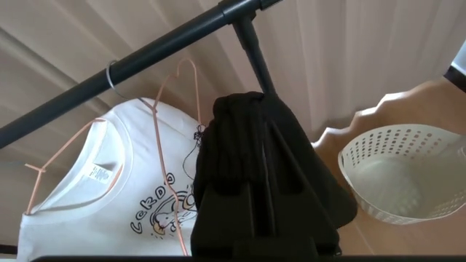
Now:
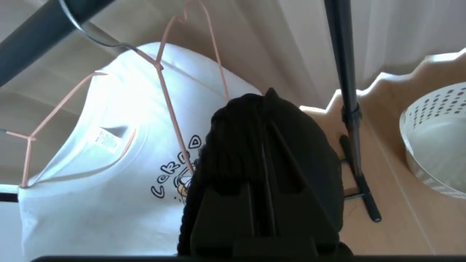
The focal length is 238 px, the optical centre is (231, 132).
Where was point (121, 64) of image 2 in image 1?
[115, 113]
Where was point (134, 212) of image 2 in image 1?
[114, 245]
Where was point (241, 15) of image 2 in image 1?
[206, 79]
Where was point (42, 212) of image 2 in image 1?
[38, 240]
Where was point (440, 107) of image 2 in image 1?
[369, 148]
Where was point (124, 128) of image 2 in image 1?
[113, 164]
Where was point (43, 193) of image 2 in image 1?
[41, 221]
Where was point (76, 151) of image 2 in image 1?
[73, 183]
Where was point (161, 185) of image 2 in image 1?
[139, 222]
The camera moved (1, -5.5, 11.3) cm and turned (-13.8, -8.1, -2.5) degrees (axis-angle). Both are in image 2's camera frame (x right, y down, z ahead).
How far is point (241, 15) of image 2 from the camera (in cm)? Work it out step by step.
In image 1: (206, 79)
Lens distortion: small
With the camera's turn undone = (206, 79) rotated by (13.8, 8.1, 2.5) degrees = (243, 14)
Parallax in x = 243 - 241 = 2 px, too small to triangulate
Depth ~ 66.5 cm
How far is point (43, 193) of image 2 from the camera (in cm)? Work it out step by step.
In image 1: (41, 221)
Lens distortion: small
With the camera's turn undone = (41, 221) rotated by (13.8, 8.1, 2.5) degrees = (96, 149)
Parallax in x = 96 - 43 = 53 px
Pixels from centre = 96 - 231 = -135 px
Depth = (focal length * move right - pixels from centre * move ahead) / parallax = (238 * 1 - (-135) * 11.3) / 53 = (238 - (-1525.5)) / 53 = 1763.5 / 53 = 33.3 cm
